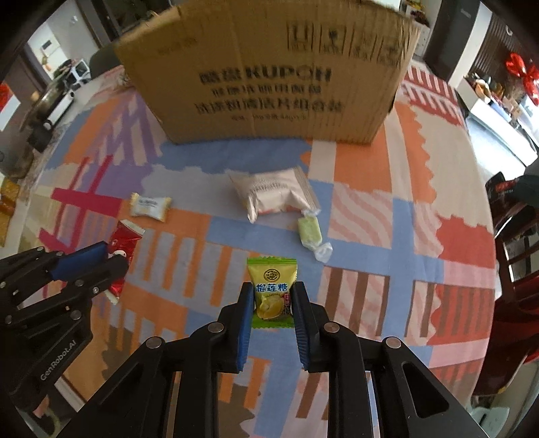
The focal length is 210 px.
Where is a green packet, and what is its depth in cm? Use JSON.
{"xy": [274, 276], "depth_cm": 11.6}
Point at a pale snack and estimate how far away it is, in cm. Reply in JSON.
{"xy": [281, 190], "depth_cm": 16.0}
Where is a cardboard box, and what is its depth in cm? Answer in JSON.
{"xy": [218, 69], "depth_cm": 11.8}
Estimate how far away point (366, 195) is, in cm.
18.1
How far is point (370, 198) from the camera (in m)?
0.180
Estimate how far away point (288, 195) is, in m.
0.164
